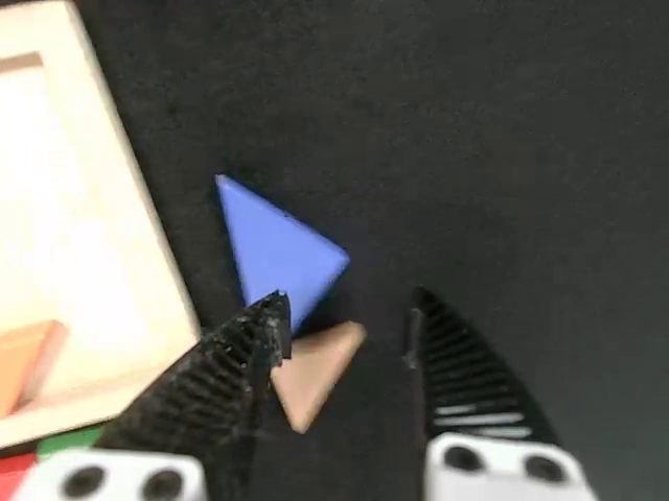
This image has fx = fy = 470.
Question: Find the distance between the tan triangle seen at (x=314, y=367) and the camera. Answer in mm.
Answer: about 172 millimeters

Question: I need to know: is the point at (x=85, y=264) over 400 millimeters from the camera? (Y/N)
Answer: N

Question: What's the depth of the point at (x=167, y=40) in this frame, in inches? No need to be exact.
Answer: about 5 inches

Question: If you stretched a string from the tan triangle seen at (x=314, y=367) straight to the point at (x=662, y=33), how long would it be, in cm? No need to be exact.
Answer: about 17 centimeters

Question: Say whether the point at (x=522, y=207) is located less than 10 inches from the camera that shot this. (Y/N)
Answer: Y

